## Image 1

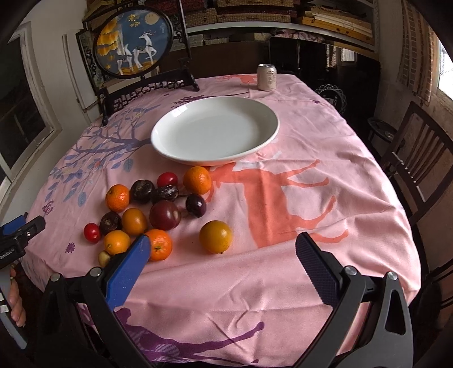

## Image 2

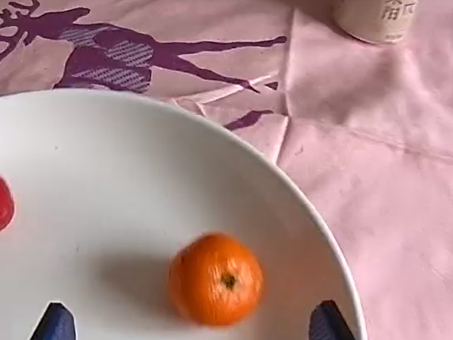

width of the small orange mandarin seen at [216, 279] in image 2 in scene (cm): 4
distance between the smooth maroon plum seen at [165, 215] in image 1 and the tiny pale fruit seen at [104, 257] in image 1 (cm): 10
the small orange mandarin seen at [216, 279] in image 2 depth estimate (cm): 19
